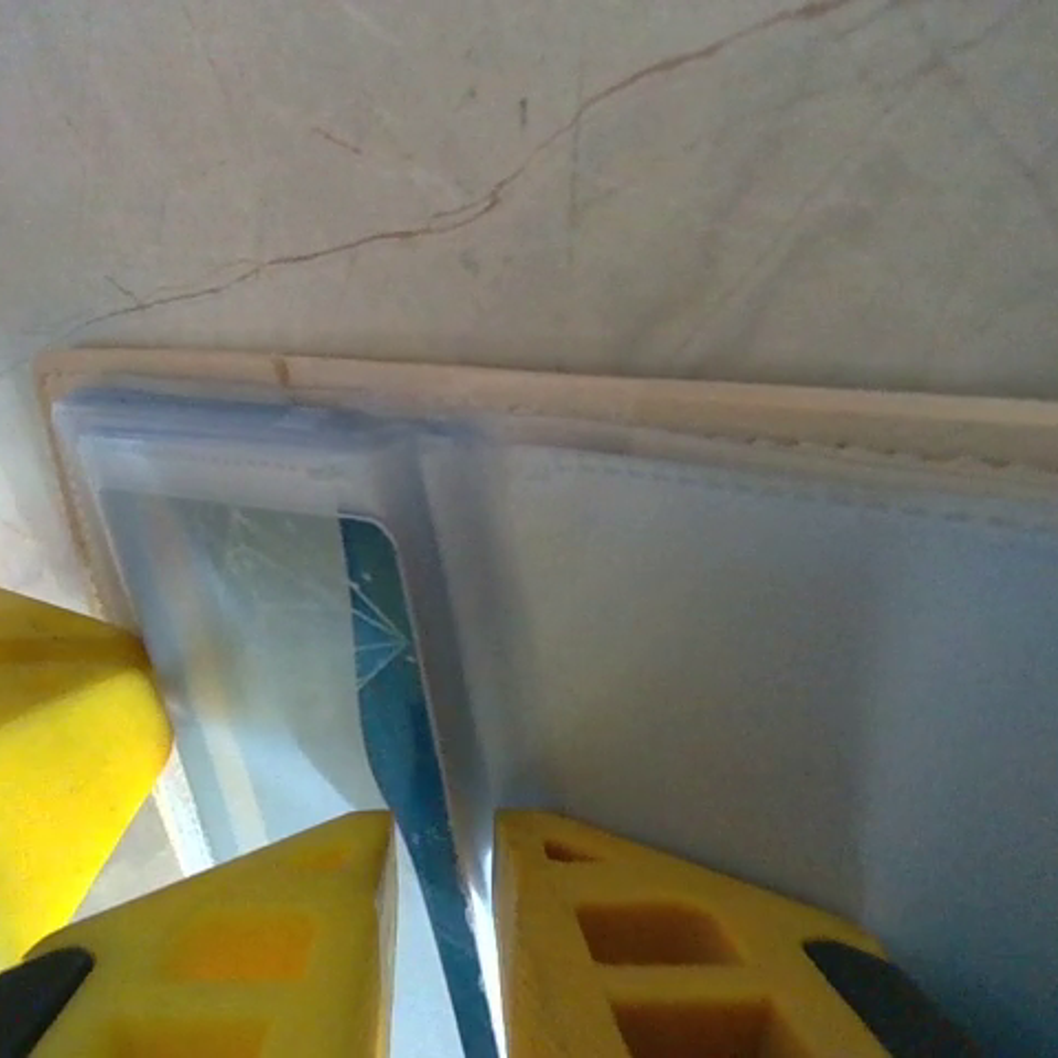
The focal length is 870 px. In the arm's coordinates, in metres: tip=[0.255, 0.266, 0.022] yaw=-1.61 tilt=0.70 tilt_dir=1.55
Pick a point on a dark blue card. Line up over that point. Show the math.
Dark blue card: at (386, 662)
Going straight down, the gripper lands at: (463, 838)
Gap right in the image ≈ -0.010 m
Gap up in the image ≈ 0.019 m
Image right, in the arm's axes = (cos(yaw), sin(yaw)) = (cos(-1.61), sin(-1.61)) = (-0.039, -0.999)
Image up, in the arm's axes = (-sin(yaw), cos(yaw)) = (0.999, -0.039)
Move = gap right × image right + gap up × image up = -0.010 × (-0.039, -0.999) + 0.019 × (0.999, -0.039) = (0.019, 0.009) m
New position = tip + move = (0.255, 0.266) + (0.019, 0.009) = (0.274, 0.275) m
Distance to move = √(0.019² + 0.009²) = 0.021 m
Already lined up (within 0.02 m)? 0.021 ≥ 0.02, so no
